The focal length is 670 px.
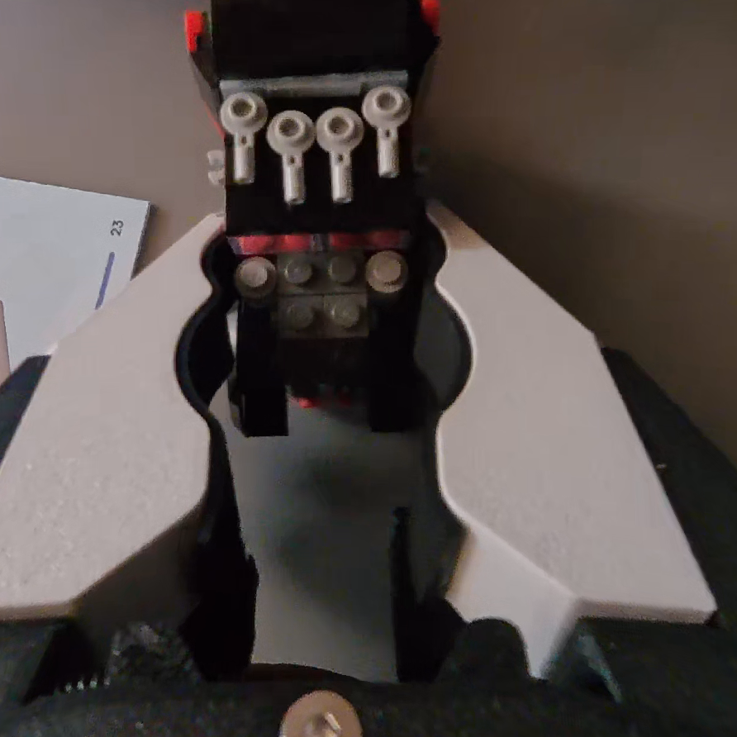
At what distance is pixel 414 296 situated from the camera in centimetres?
12.3

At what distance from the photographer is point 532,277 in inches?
6.20

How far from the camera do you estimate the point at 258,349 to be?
12.2 cm

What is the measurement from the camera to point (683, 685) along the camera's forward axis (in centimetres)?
6.3

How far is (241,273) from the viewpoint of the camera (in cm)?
11.5

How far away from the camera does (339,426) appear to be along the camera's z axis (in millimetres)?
148

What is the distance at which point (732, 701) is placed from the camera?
0.06 meters
